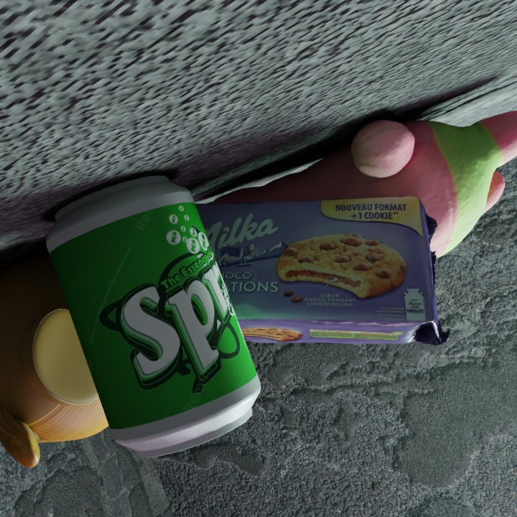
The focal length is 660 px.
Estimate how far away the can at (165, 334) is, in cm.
37.1
